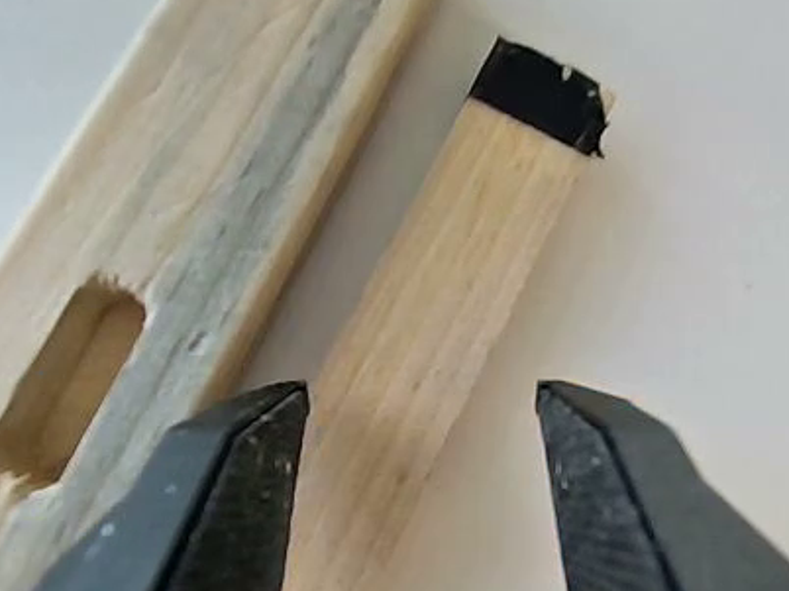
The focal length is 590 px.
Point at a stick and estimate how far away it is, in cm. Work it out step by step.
Location: (405, 362)
Edges: (316, 385), (440, 445)
Span in pixels = sqrt((440 - 316)^2 + (445 - 385)^2) = 138 px
Actual span: about 2.4 cm
Distance = focal length * actual span / span in pixels = 590 * 2.4 / 138 = 10.3 cm
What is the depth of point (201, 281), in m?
0.09
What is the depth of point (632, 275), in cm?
12.4
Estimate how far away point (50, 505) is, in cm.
8.7
